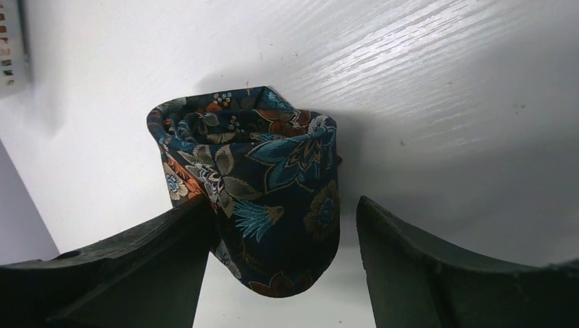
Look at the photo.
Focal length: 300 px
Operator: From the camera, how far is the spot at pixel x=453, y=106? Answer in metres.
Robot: 0.117 m
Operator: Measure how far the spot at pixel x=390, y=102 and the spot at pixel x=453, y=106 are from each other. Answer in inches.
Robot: 1.0 in
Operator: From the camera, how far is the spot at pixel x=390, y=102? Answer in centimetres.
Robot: 12.8 cm
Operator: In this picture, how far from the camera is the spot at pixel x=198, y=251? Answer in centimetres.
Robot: 12.2 cm
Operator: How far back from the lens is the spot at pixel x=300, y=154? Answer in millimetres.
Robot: 113 mm
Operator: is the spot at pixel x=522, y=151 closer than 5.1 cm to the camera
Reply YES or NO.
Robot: NO
